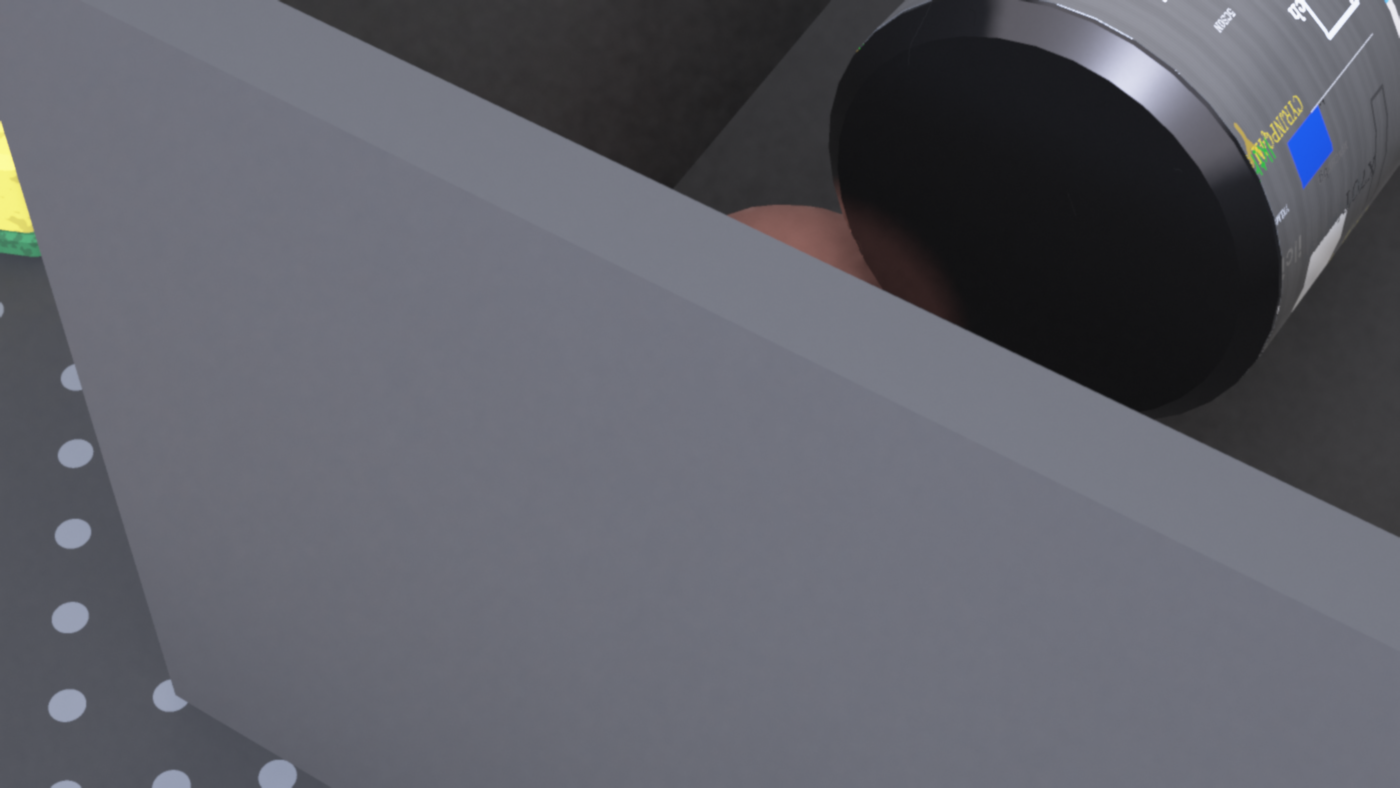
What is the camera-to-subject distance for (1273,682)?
0.820ft

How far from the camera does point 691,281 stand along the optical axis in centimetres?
26.1

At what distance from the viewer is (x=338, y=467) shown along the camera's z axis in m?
0.33

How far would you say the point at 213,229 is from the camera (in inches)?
11.97

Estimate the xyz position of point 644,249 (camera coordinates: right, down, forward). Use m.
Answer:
(-0.006, -0.015, 0.263)

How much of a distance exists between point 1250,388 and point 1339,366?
0.02 meters

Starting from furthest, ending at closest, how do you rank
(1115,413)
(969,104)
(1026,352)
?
(1026,352), (969,104), (1115,413)

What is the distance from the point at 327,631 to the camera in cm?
37.1

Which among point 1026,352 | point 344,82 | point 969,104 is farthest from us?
point 1026,352

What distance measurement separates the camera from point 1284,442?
0.46m

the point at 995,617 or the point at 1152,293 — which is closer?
the point at 995,617

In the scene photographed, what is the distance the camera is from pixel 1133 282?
1.218 ft

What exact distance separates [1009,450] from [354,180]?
7.9 centimetres

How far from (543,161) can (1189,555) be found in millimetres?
79

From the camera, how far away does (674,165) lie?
1.589 feet

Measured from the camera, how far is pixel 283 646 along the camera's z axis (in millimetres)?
385

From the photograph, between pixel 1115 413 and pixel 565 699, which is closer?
pixel 1115 413

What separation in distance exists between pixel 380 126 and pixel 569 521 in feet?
0.19

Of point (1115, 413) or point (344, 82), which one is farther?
point (344, 82)

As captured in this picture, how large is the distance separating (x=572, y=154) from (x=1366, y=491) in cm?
22.4

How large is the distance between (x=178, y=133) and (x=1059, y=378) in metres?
0.11

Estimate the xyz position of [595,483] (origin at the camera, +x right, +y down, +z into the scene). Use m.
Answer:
(-0.012, 0.010, 0.296)

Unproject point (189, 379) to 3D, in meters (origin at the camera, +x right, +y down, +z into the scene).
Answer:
(-0.067, -0.002, 0.337)
